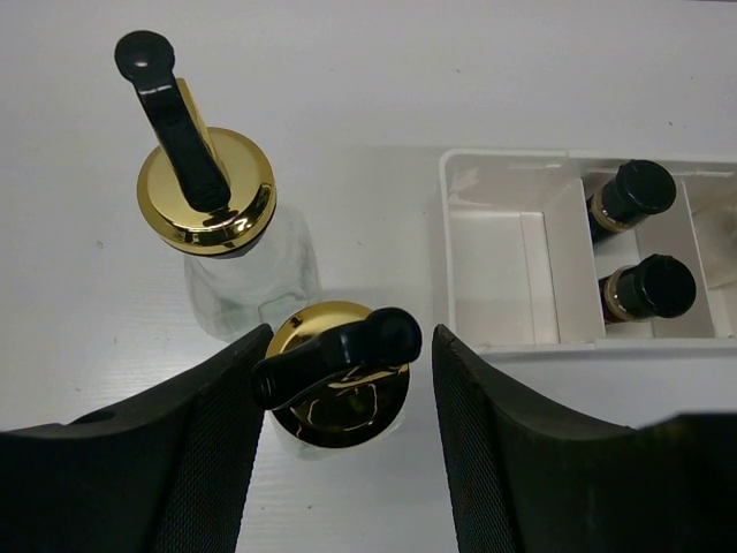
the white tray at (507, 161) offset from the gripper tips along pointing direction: 195 millimetres
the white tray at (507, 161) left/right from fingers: Right 106 millimetres
